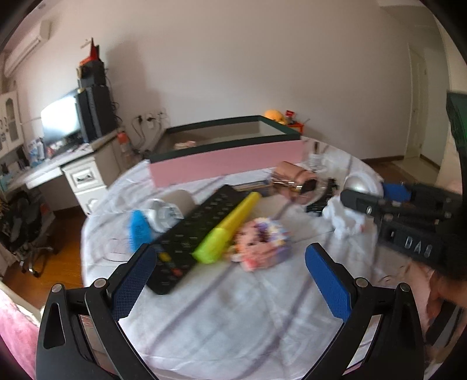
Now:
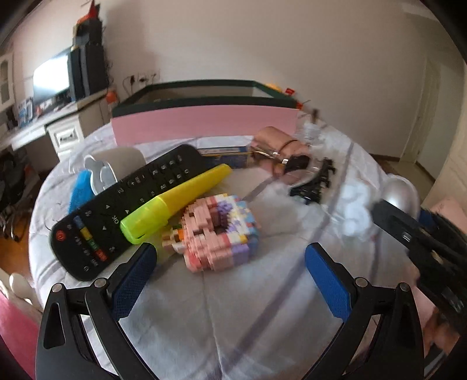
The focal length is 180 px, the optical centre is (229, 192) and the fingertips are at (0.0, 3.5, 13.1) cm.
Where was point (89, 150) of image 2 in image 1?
[128, 192]
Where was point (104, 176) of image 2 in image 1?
[165, 214]
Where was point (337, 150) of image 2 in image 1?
[338, 168]
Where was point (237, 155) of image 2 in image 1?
[262, 187]
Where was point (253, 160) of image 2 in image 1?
[274, 190]
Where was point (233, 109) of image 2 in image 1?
[251, 149]
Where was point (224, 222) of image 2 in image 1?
[265, 235]
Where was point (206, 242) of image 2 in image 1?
[258, 249]
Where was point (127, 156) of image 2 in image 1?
[183, 198]
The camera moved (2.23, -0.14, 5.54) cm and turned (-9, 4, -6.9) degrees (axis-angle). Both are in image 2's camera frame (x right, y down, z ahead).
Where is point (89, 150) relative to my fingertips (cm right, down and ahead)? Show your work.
Same point in image 1: (128, 192)
Lens distortion: too large to triangulate
Depth ≈ 21.4 cm
Right of the camera ≈ -21.8 cm
Down from the camera ≈ -6.6 cm
Offset = (right, down, depth) − fingertips = (-21.8, -6.6, 21.4) − (0.0, 3.5, 13.1) = (-21.8, -10.1, 8.3) cm
Would the fingertips close on that exact spot? no
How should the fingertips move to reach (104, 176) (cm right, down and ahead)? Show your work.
Same point in image 1: (165, 214)
Lens distortion: too large to triangulate
Depth ≈ 12.5 cm
Right of the camera ≈ -10.5 cm
Down from the camera ≈ -1.3 cm
Offset = (right, down, depth) − fingertips = (-10.5, -1.3, 12.5) − (0.0, 3.5, 13.1) = (-10.5, -4.8, -0.6) cm
Would the fingertips close on that exact spot? no
